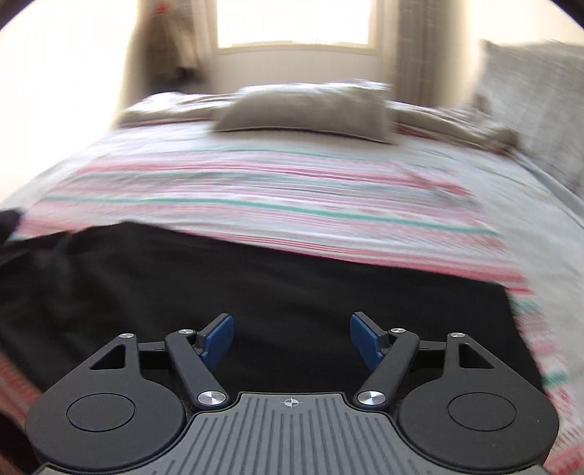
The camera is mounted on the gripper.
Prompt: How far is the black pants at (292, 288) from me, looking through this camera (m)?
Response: 0.301 m

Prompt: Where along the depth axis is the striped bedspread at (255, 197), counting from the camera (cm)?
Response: 48.0 cm

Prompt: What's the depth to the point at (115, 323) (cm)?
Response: 24.6 cm

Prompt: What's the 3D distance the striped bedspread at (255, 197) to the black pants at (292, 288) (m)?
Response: 0.236 m

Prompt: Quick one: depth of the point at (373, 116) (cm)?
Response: 80.0 cm

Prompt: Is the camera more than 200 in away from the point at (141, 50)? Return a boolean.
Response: False

